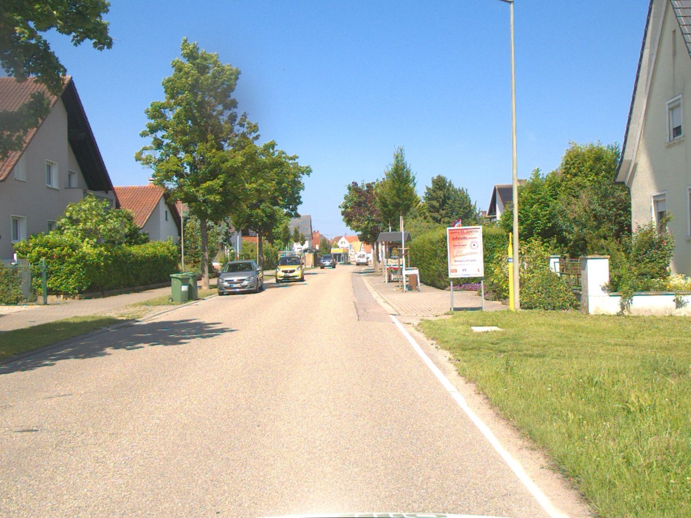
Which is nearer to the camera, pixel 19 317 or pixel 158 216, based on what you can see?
pixel 19 317

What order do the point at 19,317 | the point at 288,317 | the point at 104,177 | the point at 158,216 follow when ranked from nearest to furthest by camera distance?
1. the point at 288,317
2. the point at 19,317
3. the point at 104,177
4. the point at 158,216

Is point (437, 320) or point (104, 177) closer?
point (437, 320)

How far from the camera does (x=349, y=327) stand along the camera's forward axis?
15172 millimetres

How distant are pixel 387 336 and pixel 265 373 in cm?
471

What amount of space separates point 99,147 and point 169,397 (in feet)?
107

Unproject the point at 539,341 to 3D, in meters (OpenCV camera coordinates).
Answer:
(3.34, 1.36, 11.97)

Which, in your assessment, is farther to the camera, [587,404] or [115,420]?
[115,420]

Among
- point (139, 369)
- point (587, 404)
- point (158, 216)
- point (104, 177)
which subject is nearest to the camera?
point (587, 404)

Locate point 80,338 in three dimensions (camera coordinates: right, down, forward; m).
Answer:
(-5.63, 1.61, 14.92)

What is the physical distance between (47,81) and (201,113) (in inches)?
891

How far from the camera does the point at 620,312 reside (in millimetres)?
17769

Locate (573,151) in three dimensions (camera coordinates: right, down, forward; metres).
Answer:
(10.21, -4.57, 31.08)

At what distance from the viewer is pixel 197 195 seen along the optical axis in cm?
3451

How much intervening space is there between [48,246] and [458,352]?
21422mm

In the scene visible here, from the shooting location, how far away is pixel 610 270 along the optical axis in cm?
1781

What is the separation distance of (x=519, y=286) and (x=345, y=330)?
6397 millimetres

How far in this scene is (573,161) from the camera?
30.6 metres

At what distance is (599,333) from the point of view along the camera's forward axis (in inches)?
520

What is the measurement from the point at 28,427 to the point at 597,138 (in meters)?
28.6

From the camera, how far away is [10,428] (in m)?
6.66

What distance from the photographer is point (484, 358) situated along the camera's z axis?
1045cm

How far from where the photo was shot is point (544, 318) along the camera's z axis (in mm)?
16198
